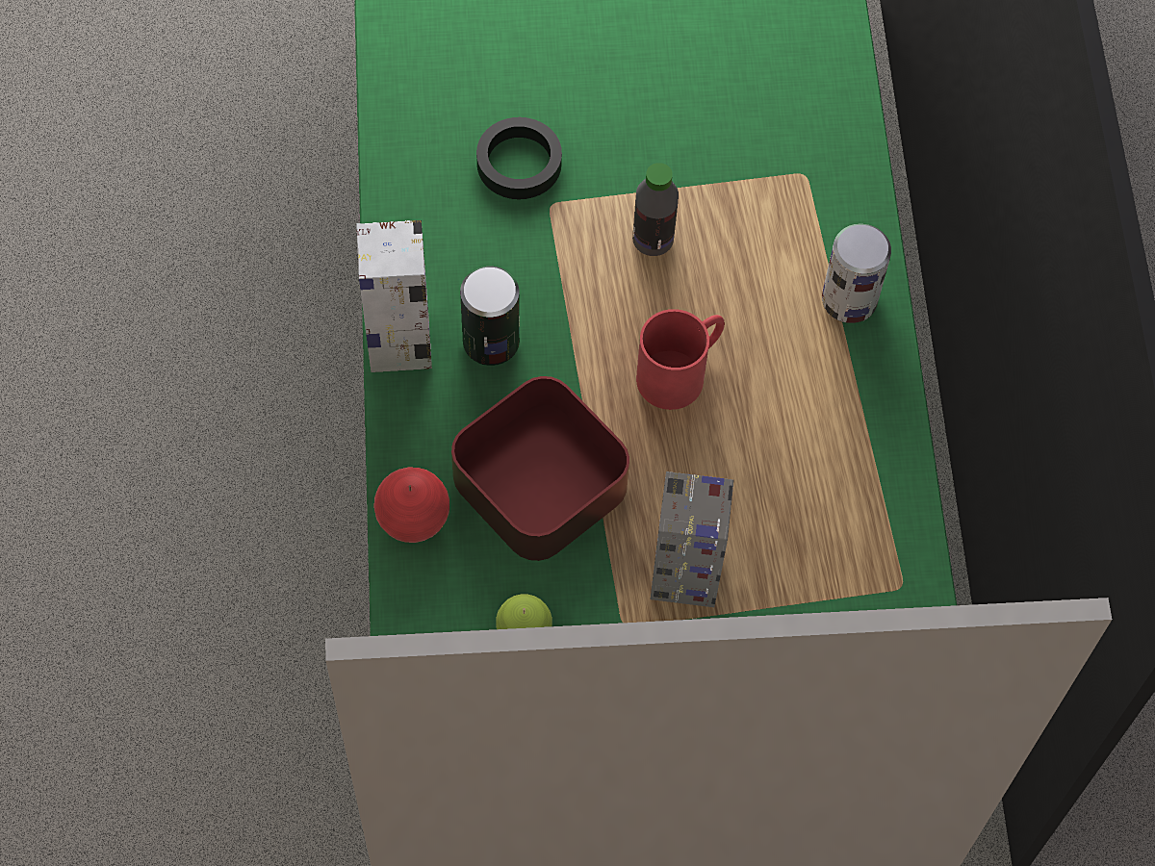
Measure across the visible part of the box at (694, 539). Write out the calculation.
True size ≈ 7.0 cm
Edges: (658, 535), (725, 543)
Size in the image = √((725 - 658)² + (543 - 535)²) = 67 px
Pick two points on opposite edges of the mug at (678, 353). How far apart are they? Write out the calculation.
True size ≈ 11.5 cm
Edges: (671, 409), (685, 310)
Size in the image = √((685 - 671)² + (409 - 310)²) = 100 px
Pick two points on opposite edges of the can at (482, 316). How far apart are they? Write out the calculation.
True size ≈ 6.5 cm
Edges: (461, 316), (519, 316)
Size in the image = 519 - 461 = 58 px
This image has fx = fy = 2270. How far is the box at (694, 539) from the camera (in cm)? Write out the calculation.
Distance from the camera = focal length × true size / size in the image = 2270 × 7.0 / 67 = 237.2 cm
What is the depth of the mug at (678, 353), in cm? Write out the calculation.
Distance from the camera = focal length × true size / size in the image = 2270 × 11.5 / 100 = 261.1 cm
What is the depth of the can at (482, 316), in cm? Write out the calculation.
Distance from the camera = focal length × true size / size in the image = 2270 × 6.5 / 58 = 254.4 cm
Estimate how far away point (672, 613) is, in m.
2.50
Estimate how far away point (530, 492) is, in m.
2.55
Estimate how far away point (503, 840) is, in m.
2.40
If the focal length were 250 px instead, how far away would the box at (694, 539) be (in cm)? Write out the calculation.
Distance from the camera = focal length × true size / size in the image = 250 × 7.0 / 67 = 26.1 cm
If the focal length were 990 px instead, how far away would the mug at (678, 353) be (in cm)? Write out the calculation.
Distance from the camera = focal length × true size / size in the image = 990 × 11.5 / 100 = 113.8 cm
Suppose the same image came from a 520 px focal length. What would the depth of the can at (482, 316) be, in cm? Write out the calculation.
Distance from the camera = focal length × true size / size in the image = 520 × 6.5 / 58 = 58.3 cm
